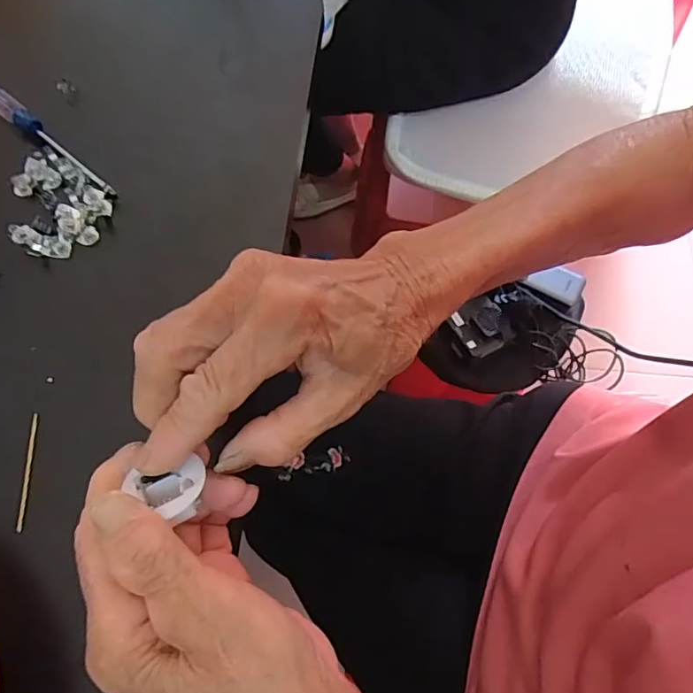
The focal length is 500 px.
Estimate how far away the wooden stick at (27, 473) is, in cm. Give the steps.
Edge pixels: (36, 412), (19, 534)
Physical size ≈ 6.0 cm
Size in pixels = √((36 - 19)² + (534 - 412)²) = 123 px
Distance from the camera = focal length · physical size / size in pixels = 500 · 6.0 / 123 = 24.4 cm
